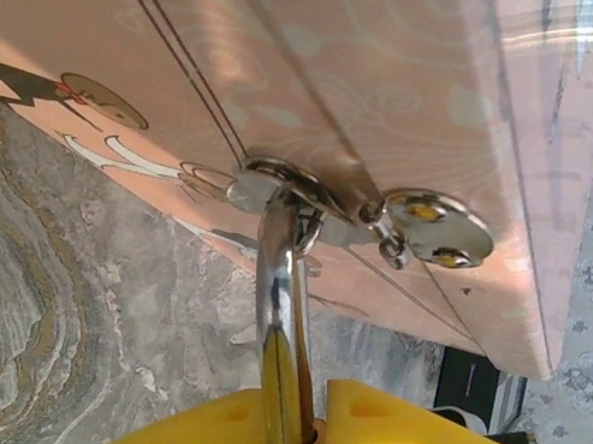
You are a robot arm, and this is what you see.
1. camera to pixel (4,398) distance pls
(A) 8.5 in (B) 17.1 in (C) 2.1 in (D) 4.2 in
(D)
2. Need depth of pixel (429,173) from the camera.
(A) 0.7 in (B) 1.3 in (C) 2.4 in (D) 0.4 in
(C)
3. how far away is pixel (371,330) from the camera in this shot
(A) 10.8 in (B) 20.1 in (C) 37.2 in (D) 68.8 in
(A)
